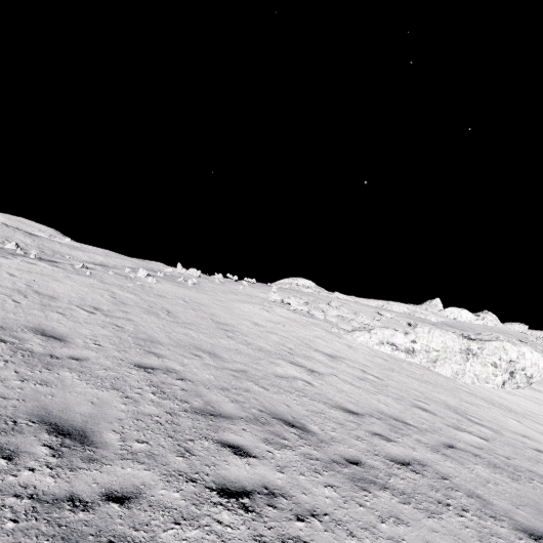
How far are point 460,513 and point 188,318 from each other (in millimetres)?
10680

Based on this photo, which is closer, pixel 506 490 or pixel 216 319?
pixel 506 490

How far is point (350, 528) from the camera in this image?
4.10 meters

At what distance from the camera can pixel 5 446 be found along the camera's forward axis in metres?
3.73

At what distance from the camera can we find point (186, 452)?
467 cm

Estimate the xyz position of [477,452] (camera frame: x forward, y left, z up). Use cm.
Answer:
(867, -555, -489)

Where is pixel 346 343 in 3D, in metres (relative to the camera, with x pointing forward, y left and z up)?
(17.40, -4.03, -3.92)

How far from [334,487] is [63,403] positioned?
170 inches

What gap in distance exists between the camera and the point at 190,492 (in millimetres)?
3874

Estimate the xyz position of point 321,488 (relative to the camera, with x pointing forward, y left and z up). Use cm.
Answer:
(479, -74, -322)

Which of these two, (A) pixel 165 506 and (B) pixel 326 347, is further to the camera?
(B) pixel 326 347

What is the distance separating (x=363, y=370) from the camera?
1360 centimetres

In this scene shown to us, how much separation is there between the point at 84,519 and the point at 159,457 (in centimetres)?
132

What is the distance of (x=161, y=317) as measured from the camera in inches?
491

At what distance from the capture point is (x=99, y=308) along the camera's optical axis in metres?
11.3

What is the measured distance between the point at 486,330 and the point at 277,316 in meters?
29.1

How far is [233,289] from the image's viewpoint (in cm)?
2351

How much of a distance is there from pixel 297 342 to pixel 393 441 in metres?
7.47

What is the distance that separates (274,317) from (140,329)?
918cm

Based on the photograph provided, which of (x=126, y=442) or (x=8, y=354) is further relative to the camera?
(x=8, y=354)

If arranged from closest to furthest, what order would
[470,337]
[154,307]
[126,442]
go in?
1. [126,442]
2. [154,307]
3. [470,337]

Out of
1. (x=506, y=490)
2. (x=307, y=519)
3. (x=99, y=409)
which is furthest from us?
(x=506, y=490)

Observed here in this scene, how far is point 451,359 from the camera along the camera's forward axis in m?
17.6
